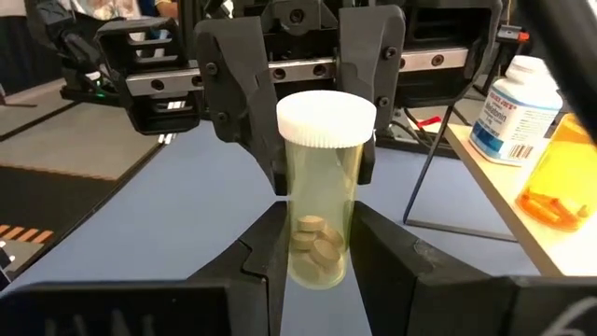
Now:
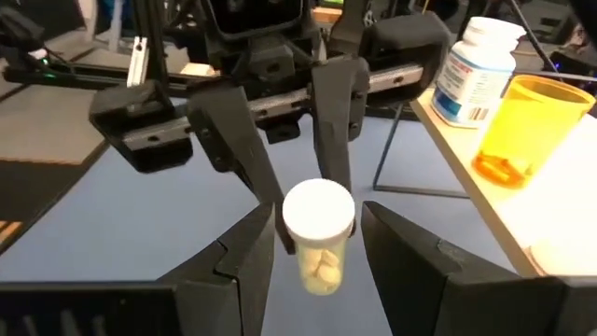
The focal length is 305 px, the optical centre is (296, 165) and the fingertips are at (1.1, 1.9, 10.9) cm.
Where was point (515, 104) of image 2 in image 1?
[565, 140]
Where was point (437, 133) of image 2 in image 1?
[476, 167]
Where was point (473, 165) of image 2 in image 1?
[518, 203]
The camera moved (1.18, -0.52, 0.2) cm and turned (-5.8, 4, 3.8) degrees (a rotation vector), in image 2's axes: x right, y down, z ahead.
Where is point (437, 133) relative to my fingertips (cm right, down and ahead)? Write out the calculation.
Match in image 1: (476, 167)
Lens distortion: small, but there's too little parallax to triangulate reliably
Depth by eye ≈ 26.3 cm
Right of the camera = (x − centre x) × depth / focal length = (437 − 296) × 26.3 / 305 = 12.2 cm
Down from the camera = (y − centre y) × depth / focal length = (133 − 165) × 26.3 / 305 = -2.8 cm
Offset = (right, down, depth) − fingertips = (12.2, -2.8, 26.3) − (1.1, 1.9, 10.9) = (11.1, -4.7, 15.4) cm
Between the fingers? no
